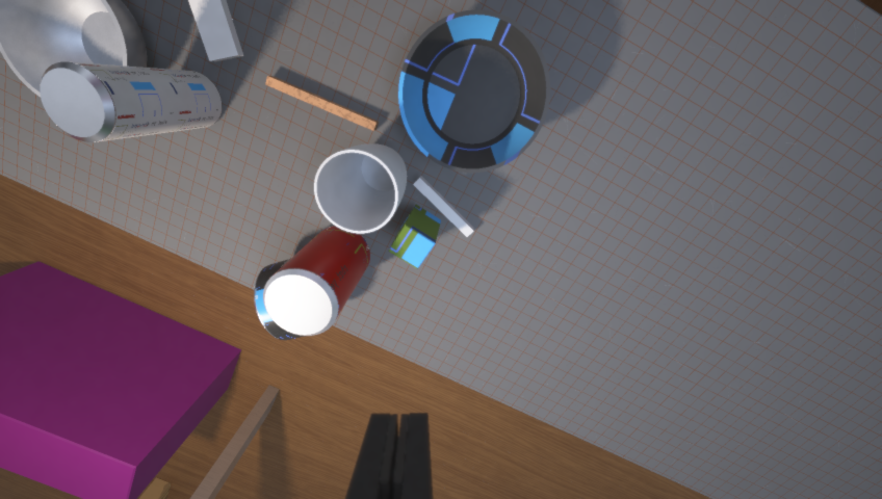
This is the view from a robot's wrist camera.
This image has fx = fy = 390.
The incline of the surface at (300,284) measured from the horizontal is 0°.
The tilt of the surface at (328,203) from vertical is 1°.
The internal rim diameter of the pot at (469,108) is 117 millimeters.
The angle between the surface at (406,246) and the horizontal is 0°.
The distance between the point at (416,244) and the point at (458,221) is 70 millimeters.
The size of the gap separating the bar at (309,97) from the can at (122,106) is 53 millimeters.
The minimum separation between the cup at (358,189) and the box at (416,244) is 16 millimeters.
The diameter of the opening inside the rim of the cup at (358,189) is 64 millimeters.
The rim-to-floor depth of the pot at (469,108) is 51 millimeters.
